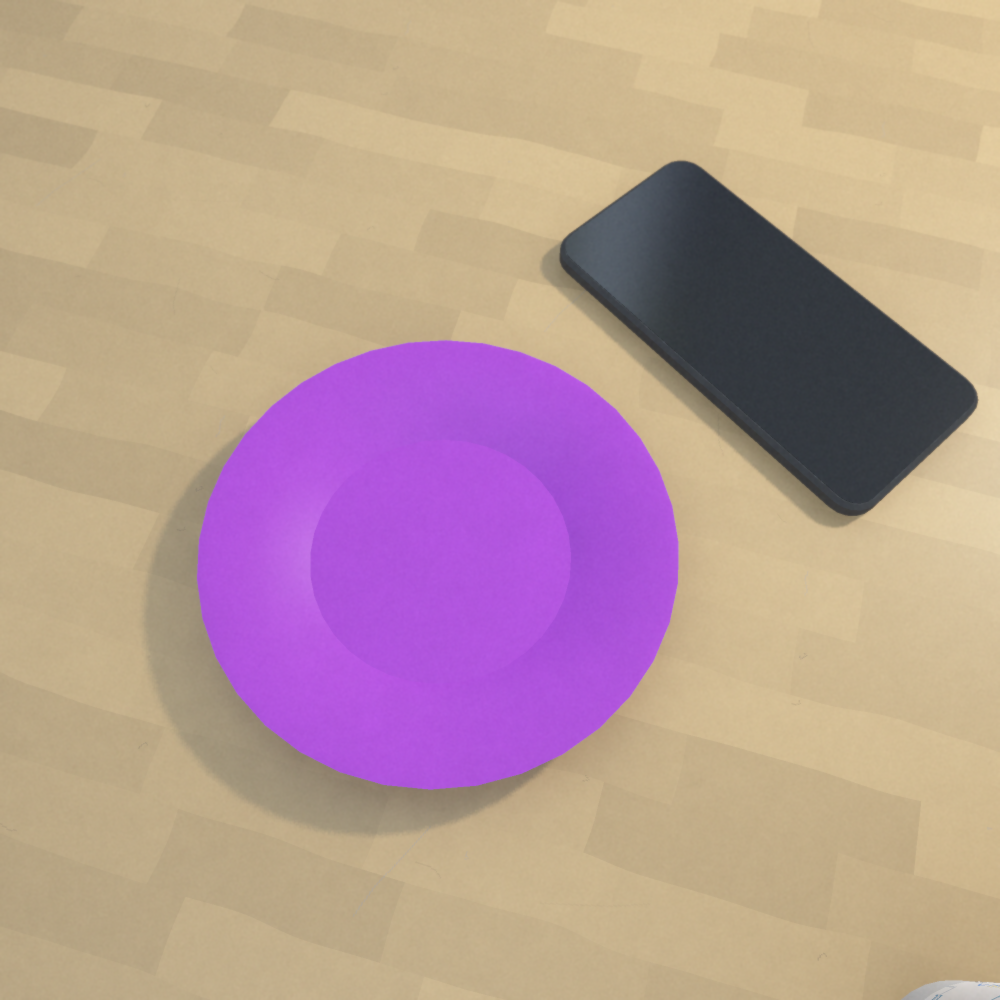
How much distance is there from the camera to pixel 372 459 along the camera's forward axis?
0.35m

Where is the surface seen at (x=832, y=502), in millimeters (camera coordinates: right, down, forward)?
(116, 1, 340)

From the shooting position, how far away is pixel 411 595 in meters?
0.33

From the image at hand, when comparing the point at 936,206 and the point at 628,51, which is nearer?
the point at 936,206

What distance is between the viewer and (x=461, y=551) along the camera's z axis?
0.33 m

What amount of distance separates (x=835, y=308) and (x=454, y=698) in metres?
0.21

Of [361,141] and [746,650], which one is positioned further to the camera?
[361,141]

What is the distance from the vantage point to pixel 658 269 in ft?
1.24

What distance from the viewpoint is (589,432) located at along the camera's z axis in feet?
1.12

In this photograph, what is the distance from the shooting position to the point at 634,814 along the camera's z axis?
30.2 cm

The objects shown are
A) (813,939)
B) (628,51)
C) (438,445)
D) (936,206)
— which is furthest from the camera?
(628,51)

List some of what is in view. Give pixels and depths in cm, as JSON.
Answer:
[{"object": "plate", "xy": [438, 564], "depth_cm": 33.1}]

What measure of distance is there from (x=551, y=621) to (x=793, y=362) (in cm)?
13.5

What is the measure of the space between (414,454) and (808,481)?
0.14 meters

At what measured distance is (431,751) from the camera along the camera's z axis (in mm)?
296

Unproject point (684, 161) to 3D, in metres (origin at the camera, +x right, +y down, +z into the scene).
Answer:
(0.076, -0.140, 0.402)

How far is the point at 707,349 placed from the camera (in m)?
0.36

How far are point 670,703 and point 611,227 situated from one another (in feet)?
0.62
